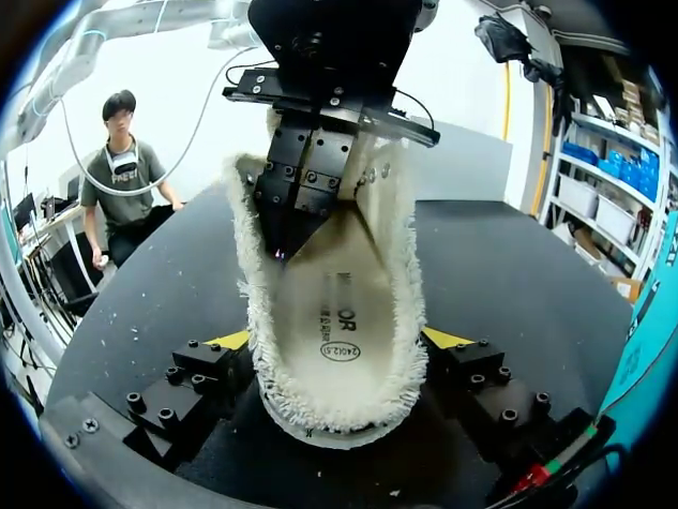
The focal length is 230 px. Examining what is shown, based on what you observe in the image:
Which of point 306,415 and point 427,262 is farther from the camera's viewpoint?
point 427,262

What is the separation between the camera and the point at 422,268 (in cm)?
19.4

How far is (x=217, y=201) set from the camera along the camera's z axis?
0.36 m

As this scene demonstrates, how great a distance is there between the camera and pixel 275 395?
6.8cm

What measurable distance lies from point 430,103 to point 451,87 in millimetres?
282

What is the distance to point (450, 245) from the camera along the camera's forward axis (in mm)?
230

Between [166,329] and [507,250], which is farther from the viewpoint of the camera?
[507,250]

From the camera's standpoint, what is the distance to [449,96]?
130.6 centimetres

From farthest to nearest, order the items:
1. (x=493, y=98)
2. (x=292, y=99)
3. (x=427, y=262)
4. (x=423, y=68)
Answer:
1. (x=493, y=98)
2. (x=423, y=68)
3. (x=427, y=262)
4. (x=292, y=99)

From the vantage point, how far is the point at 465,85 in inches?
49.21

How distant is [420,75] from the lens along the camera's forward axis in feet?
3.93

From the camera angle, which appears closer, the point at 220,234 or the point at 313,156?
the point at 313,156

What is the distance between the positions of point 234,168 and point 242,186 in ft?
0.04

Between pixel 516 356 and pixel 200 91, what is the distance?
1803mm

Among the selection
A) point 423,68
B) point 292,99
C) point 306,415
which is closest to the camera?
point 306,415

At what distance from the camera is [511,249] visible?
22.8 cm

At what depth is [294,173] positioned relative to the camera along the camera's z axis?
120mm

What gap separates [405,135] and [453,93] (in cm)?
189.4

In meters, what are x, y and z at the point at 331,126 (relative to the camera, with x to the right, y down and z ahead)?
(-0.004, -0.072, 0.114)

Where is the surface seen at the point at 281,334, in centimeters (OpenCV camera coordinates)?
(-2.6, 3.7, 9.7)

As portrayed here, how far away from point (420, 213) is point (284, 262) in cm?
23.9

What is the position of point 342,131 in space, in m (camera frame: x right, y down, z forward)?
(0.002, -0.069, 0.115)

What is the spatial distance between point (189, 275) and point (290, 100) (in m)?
0.17
